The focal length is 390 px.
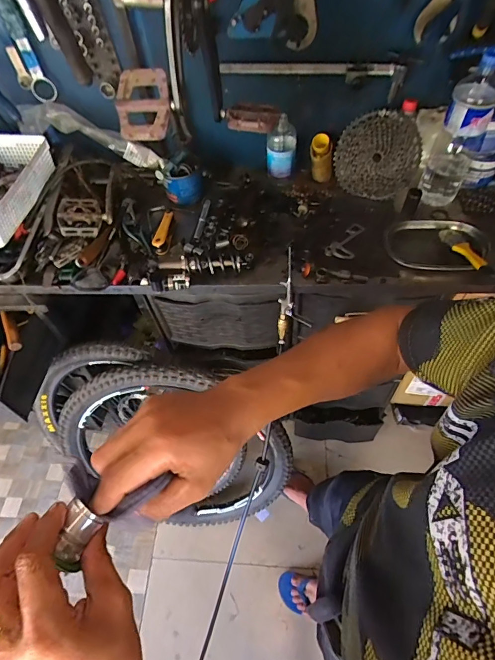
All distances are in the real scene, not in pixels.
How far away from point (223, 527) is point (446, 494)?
1.190 metres

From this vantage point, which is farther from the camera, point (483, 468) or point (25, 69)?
point (25, 69)

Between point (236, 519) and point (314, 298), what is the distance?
85.2 centimetres

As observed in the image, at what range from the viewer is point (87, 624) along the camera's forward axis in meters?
0.239

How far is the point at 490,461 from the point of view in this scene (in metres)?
0.249

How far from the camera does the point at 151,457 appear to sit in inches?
11.54

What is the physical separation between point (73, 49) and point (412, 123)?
0.714 meters

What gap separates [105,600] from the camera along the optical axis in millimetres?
262

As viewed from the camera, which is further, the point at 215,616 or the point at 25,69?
the point at 215,616

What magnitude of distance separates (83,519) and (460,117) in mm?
915

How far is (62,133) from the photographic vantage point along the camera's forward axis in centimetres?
95.4

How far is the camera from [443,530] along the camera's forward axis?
0.871ft

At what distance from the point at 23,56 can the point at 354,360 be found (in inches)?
39.42

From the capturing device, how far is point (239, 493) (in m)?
1.304

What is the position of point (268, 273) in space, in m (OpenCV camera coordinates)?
(0.047, -0.126, 0.866)

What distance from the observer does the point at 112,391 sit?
1025 millimetres

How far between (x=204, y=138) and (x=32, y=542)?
96.7cm

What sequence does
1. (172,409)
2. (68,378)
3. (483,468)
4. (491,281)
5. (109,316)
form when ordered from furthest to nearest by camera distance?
(109,316), (68,378), (491,281), (172,409), (483,468)

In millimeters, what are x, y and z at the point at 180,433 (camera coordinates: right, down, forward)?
(-52, 80, 301)

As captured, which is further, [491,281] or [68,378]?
[68,378]

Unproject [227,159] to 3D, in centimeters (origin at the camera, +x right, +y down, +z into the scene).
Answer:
(-5.3, -45.8, 104.4)

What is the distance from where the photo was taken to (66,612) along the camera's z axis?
0.765 ft

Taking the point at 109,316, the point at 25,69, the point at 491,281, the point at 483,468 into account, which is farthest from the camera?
the point at 109,316
